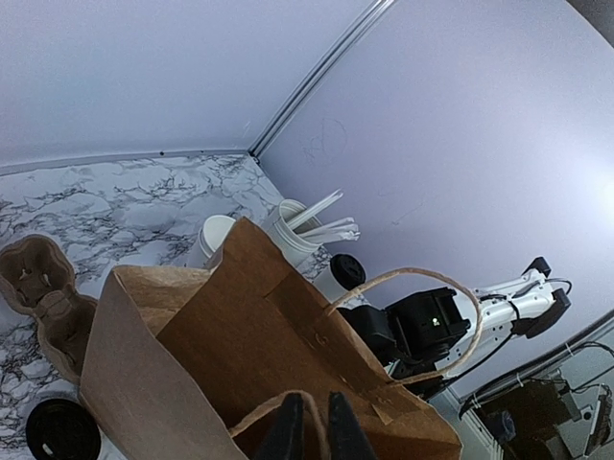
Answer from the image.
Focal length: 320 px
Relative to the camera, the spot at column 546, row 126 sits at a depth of 596 mm.
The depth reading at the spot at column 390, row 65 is 750 mm.
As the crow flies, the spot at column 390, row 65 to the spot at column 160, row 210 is 658 mm.
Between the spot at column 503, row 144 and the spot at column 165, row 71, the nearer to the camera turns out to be the spot at column 165, row 71.
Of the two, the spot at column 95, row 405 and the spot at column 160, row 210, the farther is the spot at column 160, row 210.
